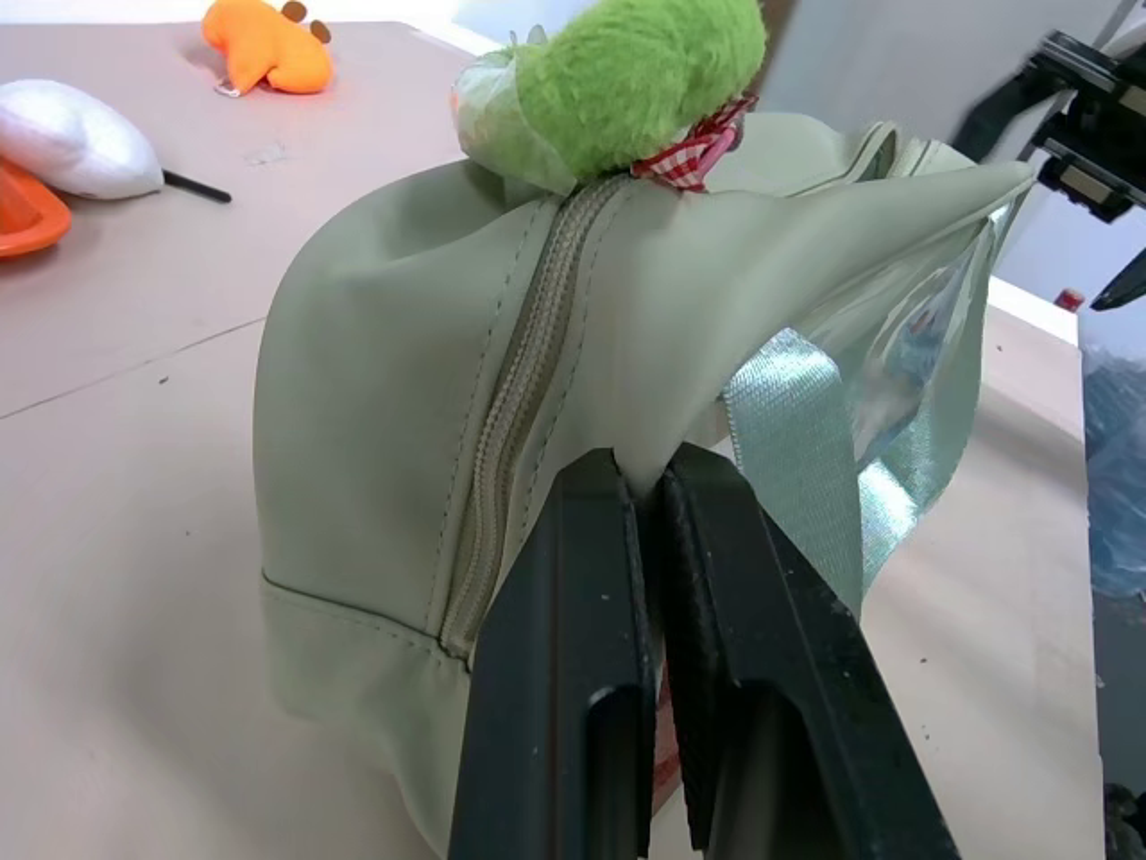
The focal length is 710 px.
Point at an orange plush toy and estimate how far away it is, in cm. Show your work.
Position in the image: (264, 43)
Edge pixels: (214, 47), (323, 45)
Span in the image = sqrt((323 - 214)^2 + (47 - 45)^2) = 109 px
Physical span ≈ 7.7 cm
Depth = focal length * physical span / span in the image = 710 * 7.7 / 109 = 50.2 cm
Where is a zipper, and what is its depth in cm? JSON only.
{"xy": [543, 323], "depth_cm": 10.8}
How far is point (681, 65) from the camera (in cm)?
10.7
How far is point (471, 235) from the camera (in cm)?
11.7
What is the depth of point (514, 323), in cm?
10.9
